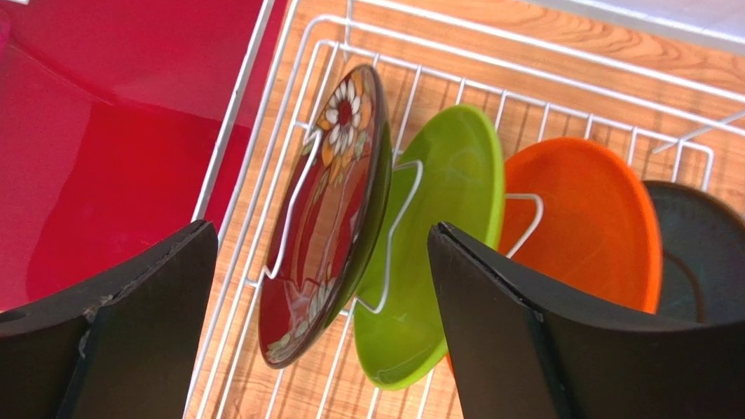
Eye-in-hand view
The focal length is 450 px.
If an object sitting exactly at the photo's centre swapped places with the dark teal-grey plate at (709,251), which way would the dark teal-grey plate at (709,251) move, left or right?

left

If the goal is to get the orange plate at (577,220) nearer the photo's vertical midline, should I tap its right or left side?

right

